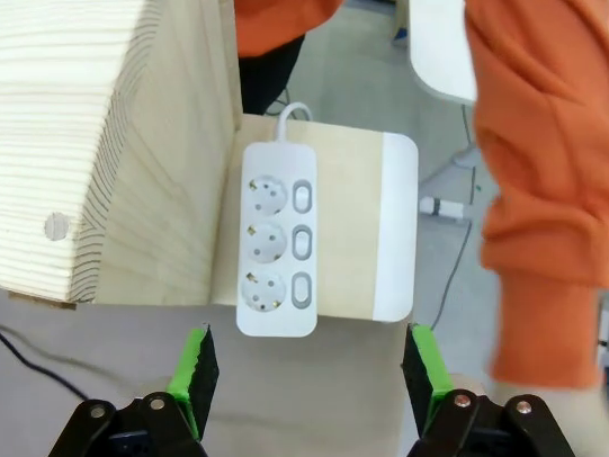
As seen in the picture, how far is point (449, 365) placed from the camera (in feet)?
4.364

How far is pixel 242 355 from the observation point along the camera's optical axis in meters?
0.416

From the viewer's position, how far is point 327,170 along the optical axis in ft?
1.357

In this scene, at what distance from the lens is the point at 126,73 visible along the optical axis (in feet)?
0.359

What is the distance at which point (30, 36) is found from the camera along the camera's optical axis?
10.4 centimetres

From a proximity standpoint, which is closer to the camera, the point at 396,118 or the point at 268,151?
the point at 268,151

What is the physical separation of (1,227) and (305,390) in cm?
37.6

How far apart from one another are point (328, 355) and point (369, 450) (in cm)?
12.4

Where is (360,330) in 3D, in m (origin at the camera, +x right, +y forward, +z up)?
(0.061, 0.433, -0.111)

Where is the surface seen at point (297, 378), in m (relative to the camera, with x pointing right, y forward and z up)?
(-0.007, 0.417, -0.161)

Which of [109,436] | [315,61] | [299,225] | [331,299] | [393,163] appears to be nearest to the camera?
[109,436]

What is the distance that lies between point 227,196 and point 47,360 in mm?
287

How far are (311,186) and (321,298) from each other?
0.356 ft

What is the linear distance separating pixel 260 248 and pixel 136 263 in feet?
0.661

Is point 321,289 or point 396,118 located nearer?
point 321,289

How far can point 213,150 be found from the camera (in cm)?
30.1

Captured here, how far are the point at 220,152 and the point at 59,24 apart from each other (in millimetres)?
231

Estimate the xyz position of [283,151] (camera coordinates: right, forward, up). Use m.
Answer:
(-0.020, 0.370, 0.071)

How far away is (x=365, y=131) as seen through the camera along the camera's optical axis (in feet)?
1.397

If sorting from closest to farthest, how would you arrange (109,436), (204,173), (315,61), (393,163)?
(109,436)
(204,173)
(393,163)
(315,61)

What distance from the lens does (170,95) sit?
0.532ft

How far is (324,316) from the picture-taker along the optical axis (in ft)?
1.418

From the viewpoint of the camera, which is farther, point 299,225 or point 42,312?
point 42,312
